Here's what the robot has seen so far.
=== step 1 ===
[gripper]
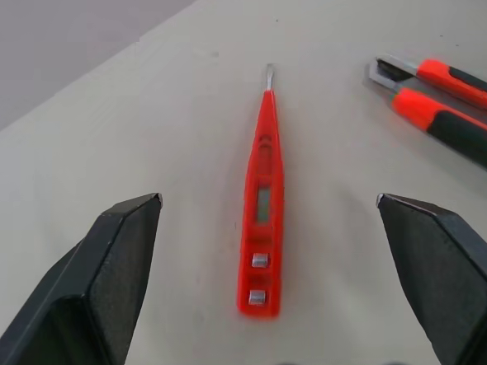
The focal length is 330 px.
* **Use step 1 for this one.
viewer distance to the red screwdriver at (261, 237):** 13.4 cm
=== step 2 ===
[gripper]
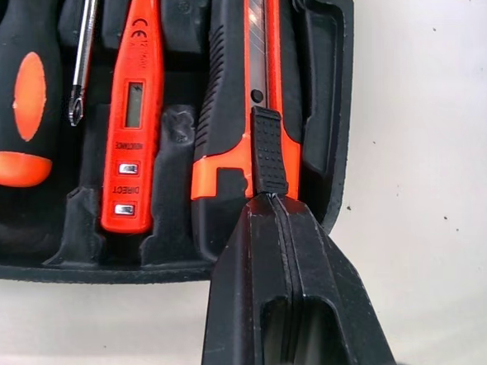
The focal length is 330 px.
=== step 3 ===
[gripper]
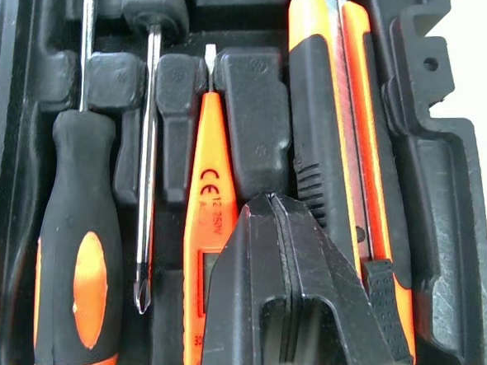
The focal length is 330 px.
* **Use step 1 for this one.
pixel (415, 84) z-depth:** 15.2 cm
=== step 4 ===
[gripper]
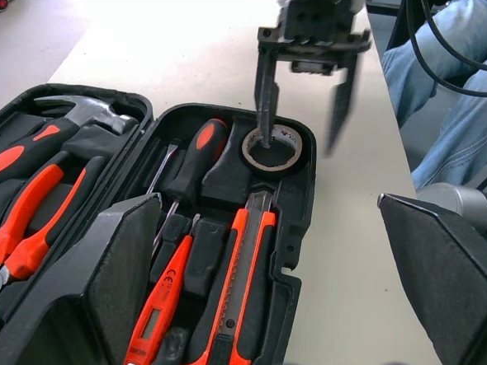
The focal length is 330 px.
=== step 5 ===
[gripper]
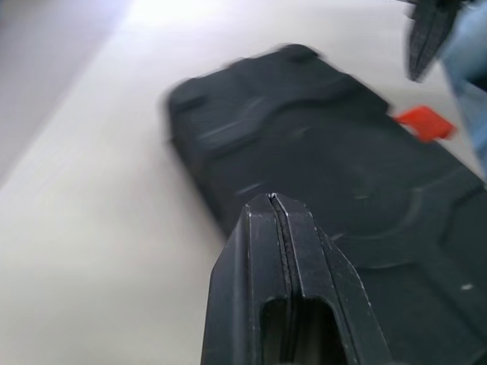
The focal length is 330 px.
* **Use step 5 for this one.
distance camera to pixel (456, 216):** 16.1 cm
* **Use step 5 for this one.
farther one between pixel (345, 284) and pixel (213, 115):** Pixel (213, 115)
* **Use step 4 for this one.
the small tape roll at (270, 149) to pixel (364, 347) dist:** 16.0 cm
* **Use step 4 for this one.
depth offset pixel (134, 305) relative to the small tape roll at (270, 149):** -19.6 cm
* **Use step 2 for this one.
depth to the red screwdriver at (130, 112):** 11.3 cm
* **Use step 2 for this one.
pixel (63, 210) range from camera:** 11.4 cm
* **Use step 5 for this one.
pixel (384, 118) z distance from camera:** 20.7 cm
